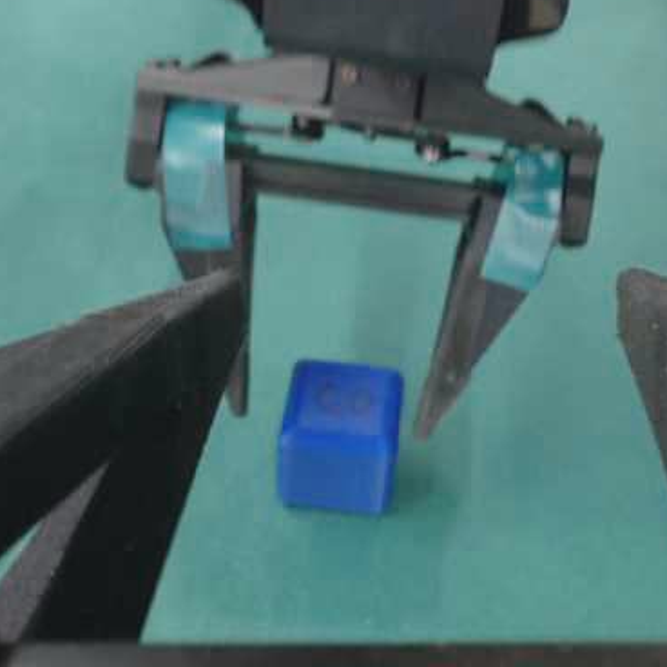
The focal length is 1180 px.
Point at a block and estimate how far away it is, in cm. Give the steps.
Location: (341, 437)
Edges: (333, 510), (345, 362)
Apparent size = sqrt((345 - 333)^2 + (510 - 362)^2) = 148 px
True size ≈ 5.4 cm
Distance = focal length * true size / apparent size = 1180 * 5.4 / 148 = 43.1 cm
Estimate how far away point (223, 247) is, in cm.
32.6
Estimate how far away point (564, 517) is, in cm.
43.6
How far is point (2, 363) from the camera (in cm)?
11.0
